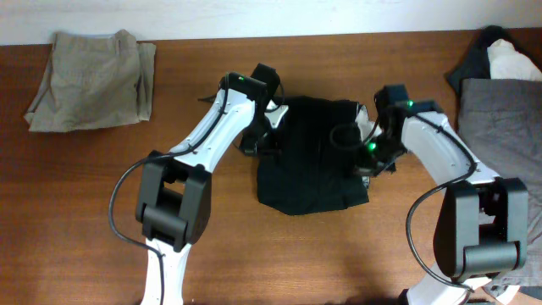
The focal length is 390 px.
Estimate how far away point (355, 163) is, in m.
0.779
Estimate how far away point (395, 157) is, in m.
0.759
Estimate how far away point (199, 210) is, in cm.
52.0
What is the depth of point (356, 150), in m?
0.793
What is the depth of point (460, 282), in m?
0.507
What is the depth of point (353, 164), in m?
0.784
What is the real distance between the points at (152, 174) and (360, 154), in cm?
43.8
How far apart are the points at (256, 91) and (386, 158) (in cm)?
29.8
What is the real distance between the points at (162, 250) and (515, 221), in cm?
47.2
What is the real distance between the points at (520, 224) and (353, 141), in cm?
37.2
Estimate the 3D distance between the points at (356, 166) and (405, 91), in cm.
17.3
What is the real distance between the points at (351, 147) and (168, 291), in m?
0.442
